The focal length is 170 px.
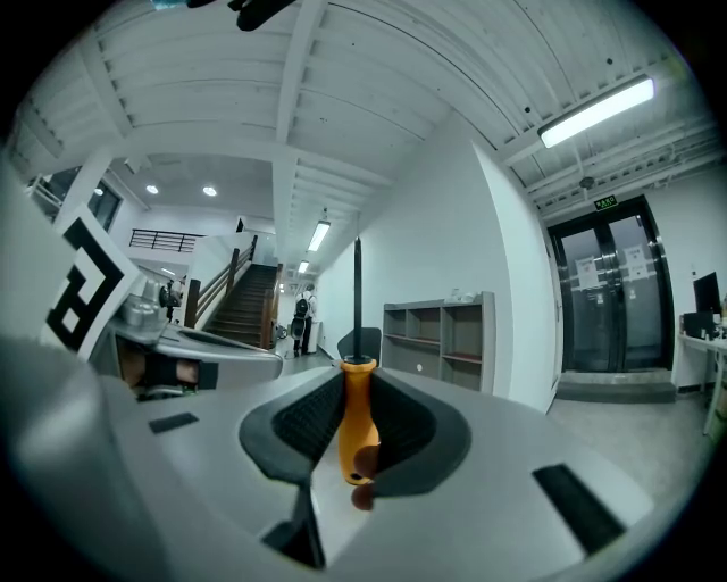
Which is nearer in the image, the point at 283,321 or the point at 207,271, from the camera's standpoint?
the point at 207,271

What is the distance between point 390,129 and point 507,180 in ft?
3.75

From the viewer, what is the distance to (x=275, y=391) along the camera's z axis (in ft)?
0.23

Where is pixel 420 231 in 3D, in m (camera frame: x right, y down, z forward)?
(0.474, -0.451, 1.294)

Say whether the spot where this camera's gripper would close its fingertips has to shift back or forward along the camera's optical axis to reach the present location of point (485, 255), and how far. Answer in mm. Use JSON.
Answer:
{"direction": "forward", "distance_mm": 691}

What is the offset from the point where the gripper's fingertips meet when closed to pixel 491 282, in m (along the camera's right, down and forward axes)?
(0.673, -0.080, 0.652)

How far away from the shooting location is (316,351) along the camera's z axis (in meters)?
3.82

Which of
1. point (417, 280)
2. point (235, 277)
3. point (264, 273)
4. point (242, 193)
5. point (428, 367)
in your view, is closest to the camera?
point (428, 367)

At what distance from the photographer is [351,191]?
2186 mm

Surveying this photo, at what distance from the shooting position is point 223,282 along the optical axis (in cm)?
361.2

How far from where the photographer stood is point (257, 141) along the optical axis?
112.7 cm

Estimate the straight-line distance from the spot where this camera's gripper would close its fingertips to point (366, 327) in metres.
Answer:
1.39

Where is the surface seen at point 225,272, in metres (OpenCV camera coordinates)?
(-3.454, -0.392, 3.680)

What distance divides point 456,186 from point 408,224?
53.6 cm

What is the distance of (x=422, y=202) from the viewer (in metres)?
1.30

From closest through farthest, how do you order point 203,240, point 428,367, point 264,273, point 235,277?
point 428,367 < point 203,240 < point 235,277 < point 264,273

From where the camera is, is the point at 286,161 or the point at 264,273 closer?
the point at 286,161

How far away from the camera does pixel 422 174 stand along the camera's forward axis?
4.304 feet

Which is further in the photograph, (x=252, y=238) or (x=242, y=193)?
(x=252, y=238)

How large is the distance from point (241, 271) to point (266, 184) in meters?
3.06

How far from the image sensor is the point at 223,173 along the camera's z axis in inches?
94.64

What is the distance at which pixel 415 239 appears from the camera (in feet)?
4.46

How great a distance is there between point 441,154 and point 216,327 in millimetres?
4394

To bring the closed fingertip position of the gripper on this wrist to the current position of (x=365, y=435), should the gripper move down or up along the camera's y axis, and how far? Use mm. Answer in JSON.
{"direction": "down", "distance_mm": 50}

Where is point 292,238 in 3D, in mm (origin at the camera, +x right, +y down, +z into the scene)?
(-1512, -1086, 3529)

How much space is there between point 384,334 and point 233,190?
420.1 cm

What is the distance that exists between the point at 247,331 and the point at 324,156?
335.3 centimetres
